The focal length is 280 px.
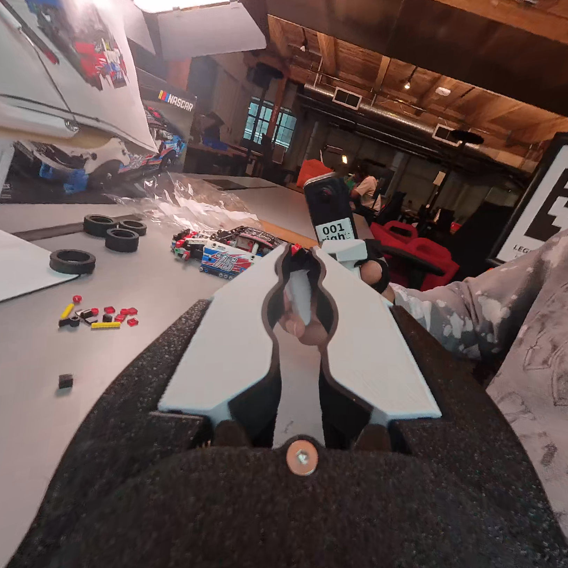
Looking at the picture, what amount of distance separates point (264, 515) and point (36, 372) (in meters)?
0.261

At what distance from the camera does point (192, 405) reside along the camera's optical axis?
67mm

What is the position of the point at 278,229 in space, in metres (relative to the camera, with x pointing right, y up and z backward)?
(-0.010, 0.146, -0.747)

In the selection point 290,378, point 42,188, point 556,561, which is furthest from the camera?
point 42,188

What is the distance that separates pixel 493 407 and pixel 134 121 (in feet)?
1.627

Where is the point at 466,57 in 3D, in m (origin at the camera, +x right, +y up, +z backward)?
(2.095, 2.577, -2.991)

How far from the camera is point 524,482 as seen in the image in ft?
0.164

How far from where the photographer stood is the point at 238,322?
0.089 meters

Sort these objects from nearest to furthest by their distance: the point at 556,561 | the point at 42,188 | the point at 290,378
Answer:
the point at 556,561 < the point at 290,378 < the point at 42,188

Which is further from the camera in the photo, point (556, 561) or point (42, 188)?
point (42, 188)

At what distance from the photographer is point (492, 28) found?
9.284ft

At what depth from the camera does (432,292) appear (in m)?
0.413

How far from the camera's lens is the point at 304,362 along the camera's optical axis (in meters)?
0.332

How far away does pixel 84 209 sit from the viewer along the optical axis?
21.32 inches

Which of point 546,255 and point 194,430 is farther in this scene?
point 546,255

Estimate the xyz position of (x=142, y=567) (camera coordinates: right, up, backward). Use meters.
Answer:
(-0.020, -0.040, -0.042)

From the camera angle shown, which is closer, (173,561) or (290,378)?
(173,561)

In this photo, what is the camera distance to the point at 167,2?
53.7 cm

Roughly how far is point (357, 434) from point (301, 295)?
0.139 m

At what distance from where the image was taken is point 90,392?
226 mm

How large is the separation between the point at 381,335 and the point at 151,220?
584mm

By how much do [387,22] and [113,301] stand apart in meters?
4.249

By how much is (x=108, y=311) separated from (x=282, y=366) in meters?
0.193
